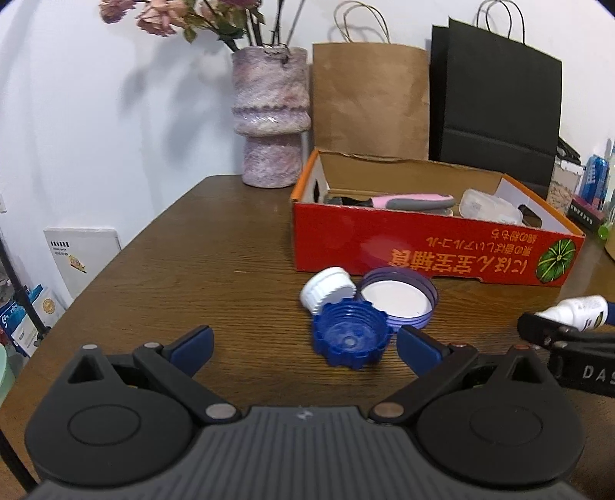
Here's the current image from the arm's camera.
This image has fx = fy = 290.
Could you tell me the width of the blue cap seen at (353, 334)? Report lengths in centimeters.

5.3 cm.

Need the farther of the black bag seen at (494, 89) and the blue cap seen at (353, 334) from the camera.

The black bag.

